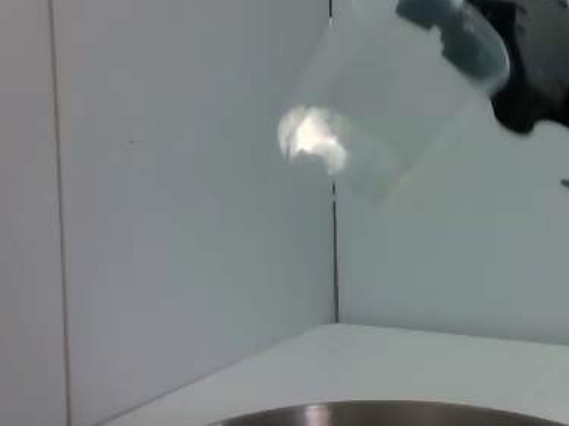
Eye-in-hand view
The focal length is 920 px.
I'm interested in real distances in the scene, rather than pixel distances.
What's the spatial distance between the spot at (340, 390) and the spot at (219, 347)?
A string stretched from the spot at (340, 390) to the spot at (219, 347) would measure 5.1 inches.
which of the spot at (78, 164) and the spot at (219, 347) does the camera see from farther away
Of the spot at (78, 164) and the spot at (219, 347), the camera is farther from the spot at (219, 347).
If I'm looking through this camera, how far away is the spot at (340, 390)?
In camera coordinates, the spot at (340, 390) has a depth of 30.0 inches.
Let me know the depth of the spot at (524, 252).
The distance from the camera to the spot at (524, 252) is 36.1 inches.
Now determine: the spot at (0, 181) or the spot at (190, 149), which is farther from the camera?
Between the spot at (0, 181) and the spot at (190, 149), the more distant from the lens is the spot at (190, 149).
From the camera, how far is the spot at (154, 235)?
The range from the camera to the spot at (154, 235) is 29.6 inches.
